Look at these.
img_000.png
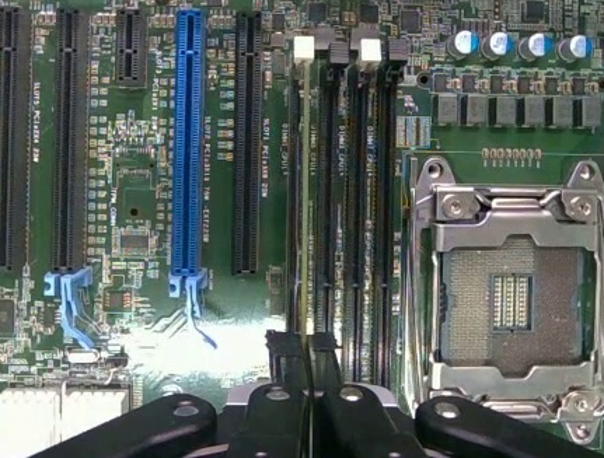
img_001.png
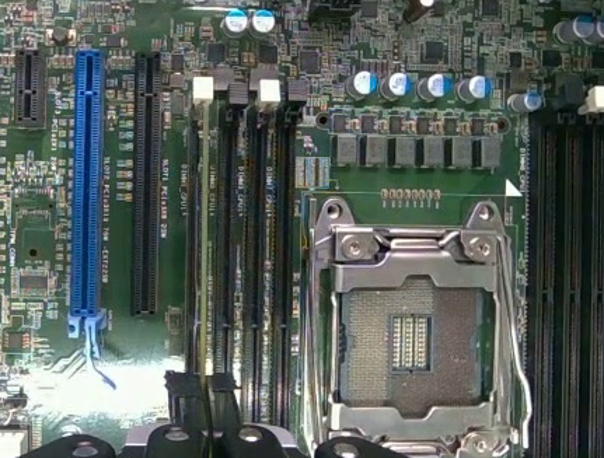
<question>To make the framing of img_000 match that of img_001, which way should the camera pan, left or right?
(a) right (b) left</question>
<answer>a</answer>
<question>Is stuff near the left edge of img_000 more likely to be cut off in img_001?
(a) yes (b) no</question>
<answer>a</answer>
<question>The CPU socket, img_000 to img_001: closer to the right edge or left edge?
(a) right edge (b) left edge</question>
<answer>b</answer>
